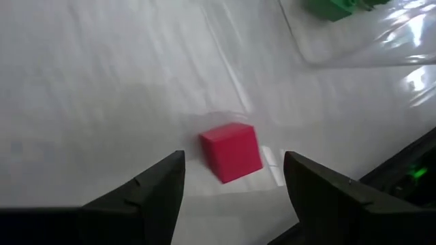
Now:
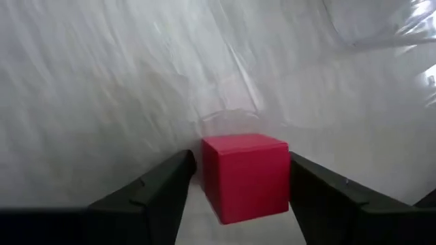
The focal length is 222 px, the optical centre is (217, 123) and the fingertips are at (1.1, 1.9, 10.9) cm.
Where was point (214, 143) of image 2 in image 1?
[208, 135]
